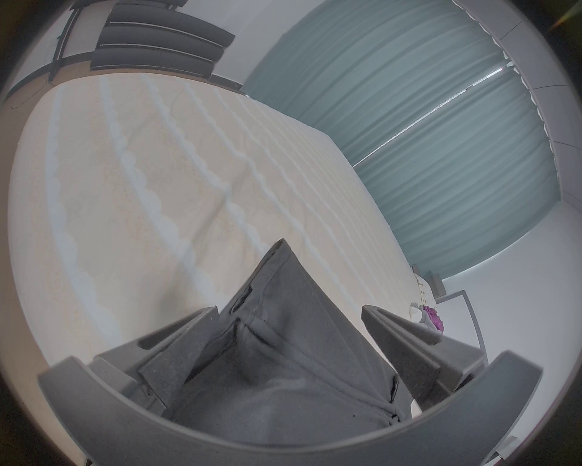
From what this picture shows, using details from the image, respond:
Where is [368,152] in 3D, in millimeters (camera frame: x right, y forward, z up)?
(728, 1282, 760)

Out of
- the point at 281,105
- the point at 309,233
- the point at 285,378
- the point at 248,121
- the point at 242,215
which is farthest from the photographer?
the point at 281,105

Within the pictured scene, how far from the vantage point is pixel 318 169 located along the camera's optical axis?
1.497 feet

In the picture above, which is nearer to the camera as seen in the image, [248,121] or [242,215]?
[242,215]

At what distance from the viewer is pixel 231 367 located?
0.088 m

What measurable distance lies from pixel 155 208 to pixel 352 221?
0.454 m

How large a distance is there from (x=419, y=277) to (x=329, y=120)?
1.762 meters

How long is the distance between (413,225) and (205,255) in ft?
5.998

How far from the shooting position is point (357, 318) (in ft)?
0.811

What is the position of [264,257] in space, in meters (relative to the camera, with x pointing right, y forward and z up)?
(-0.029, 0.170, -0.027)

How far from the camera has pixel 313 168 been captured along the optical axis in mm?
429

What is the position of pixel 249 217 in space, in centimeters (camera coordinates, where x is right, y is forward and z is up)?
(-4.8, 18.0, 1.9)

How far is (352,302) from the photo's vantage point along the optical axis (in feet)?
0.848

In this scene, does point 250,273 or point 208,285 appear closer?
point 208,285

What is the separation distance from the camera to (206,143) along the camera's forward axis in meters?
0.178

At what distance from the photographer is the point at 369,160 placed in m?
1.313

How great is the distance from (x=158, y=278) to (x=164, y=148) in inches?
5.34

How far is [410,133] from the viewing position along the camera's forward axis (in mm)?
1032

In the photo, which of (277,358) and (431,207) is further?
(431,207)

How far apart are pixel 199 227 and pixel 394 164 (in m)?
1.639

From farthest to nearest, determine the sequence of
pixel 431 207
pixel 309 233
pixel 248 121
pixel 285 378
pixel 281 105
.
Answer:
pixel 281 105 → pixel 431 207 → pixel 248 121 → pixel 309 233 → pixel 285 378

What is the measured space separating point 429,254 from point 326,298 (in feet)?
6.331

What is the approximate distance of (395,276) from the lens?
0.593 metres
